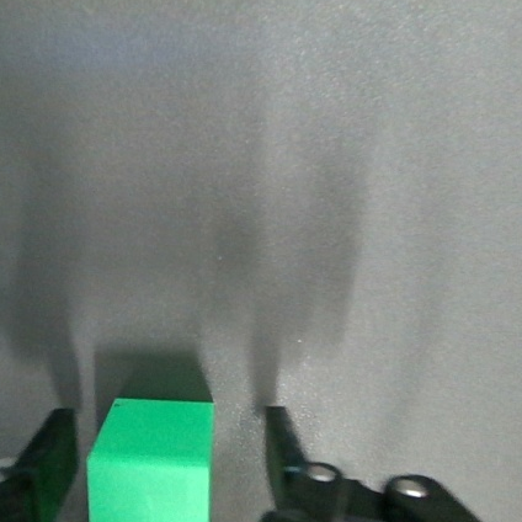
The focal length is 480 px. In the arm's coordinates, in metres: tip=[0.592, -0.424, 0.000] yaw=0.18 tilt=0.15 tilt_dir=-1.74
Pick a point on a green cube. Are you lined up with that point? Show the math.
Green cube: at (152, 477)
Spot straight below the gripper: (170, 450)
Offset right in the picture ≈ -0.001 m
Offset up in the picture ≈ 0.018 m, ignoring height (the point only appears below the landing spot because of the viewpoint)
Picture right, in the arm's axes = (cos(yaw), sin(yaw)) = (cos(0.18), sin(0.18)) = (0.984, 0.179)
Picture up, in the arm's axes = (-sin(yaw), cos(yaw)) = (-0.179, 0.984)
Move = offset right * picture right + offset up * picture up = -0.001 * (0.984, 0.179) + 0.018 * (-0.179, 0.984) = (-0.004, 0.018) m
Goal = tip + move = (0.592, -0.424) + (-0.004, 0.018) = (0.588, -0.406) m
Distance to move = sqrt((-0.004)^2 + 0.018^2) = 0.018 m
Lined up (within 0.02 m)? 0.018 < 0.02, so yes
